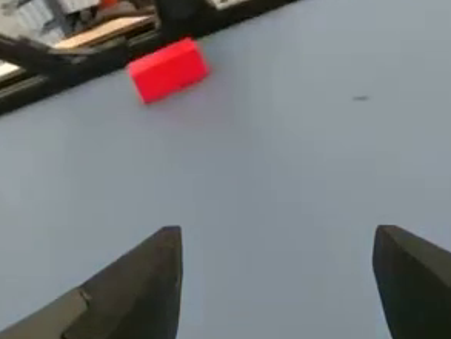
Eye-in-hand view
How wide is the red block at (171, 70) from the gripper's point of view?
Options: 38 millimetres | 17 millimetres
38 millimetres
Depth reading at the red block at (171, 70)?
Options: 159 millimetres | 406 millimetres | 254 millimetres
406 millimetres
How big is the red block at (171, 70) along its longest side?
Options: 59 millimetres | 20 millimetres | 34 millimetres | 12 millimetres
59 millimetres
